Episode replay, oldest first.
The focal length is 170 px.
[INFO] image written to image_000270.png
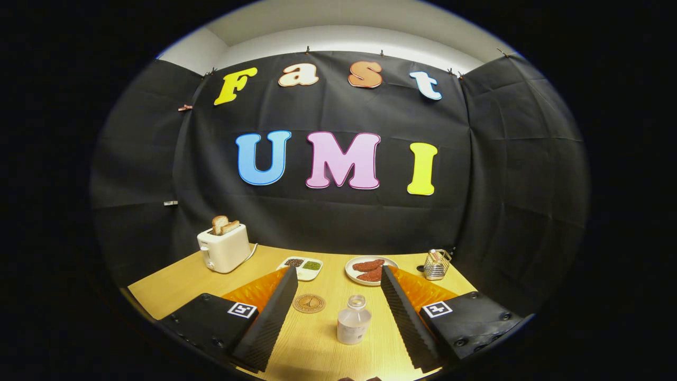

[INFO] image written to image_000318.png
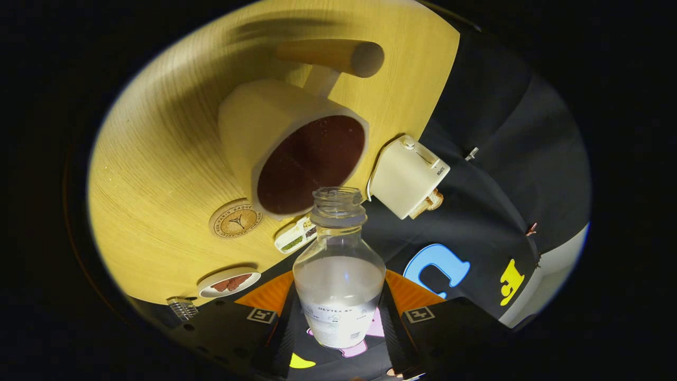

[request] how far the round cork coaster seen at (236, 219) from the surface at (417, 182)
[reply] Going straight from the round cork coaster seen at (236, 219) to the surface at (417, 182) covers 0.370 m.
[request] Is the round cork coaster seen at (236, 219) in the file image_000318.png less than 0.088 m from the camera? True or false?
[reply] false
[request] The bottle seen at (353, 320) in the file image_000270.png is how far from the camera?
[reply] Judging by eye, the bottle seen at (353, 320) in the file image_000270.png is 0.217 m from the camera.
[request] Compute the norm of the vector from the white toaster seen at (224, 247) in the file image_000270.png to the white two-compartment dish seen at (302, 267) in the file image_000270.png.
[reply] From the white toaster seen at (224, 247) in the file image_000270.png to the white two-compartment dish seen at (302, 267) in the file image_000270.png it is 0.301 m.
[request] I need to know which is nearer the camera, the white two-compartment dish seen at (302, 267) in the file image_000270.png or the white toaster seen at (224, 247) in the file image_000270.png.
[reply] Comparing how far the white two-compartment dish seen at (302, 267) in the file image_000270.png and the white toaster seen at (224, 247) in the file image_000270.png are from the camera, the nearer is the white toaster.
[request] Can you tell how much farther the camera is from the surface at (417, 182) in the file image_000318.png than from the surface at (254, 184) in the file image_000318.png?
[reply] Along the depth axis, the surface at (417, 182) in the file image_000318.png lies beyond the surface at (254, 184) in the file image_000318.png by 0.310 m.
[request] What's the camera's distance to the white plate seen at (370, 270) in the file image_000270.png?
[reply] The distance from the camera to the white plate seen at (370, 270) in the file image_000270.png is 0.582 m.
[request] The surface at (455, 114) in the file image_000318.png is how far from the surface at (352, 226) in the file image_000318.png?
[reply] The direct distance between the surface at (352, 226) in the file image_000318.png and the surface at (455, 114) in the file image_000318.png works out to 1.085 m.
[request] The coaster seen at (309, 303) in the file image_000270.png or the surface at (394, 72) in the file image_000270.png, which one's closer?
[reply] Of the surface at (394, 72) in the file image_000270.png and the coaster seen at (309, 303) in the file image_000270.png, nearest the camera position is the coaster seen at (309, 303) in the file image_000270.png.
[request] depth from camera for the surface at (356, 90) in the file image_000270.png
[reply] The estimated depth of the surface at (356, 90) in the file image_000270.png from the camera is 0.767 m.
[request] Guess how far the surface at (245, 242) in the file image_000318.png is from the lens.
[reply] The distance from the camera to the surface at (245, 242) in the file image_000318.png is 0.275 m.
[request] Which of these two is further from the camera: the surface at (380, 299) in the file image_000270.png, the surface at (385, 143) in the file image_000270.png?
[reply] Of the two, the surface at (380, 299) in the file image_000270.png and the surface at (385, 143) in the file image_000270.png, the farther is the surface at (385, 143) in the file image_000270.png.
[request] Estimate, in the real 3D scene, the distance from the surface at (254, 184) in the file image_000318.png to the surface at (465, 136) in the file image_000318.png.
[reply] As the crow flies, the surface at (254, 184) in the file image_000318.png to the surface at (465, 136) in the file image_000318.png is 1.129 m.
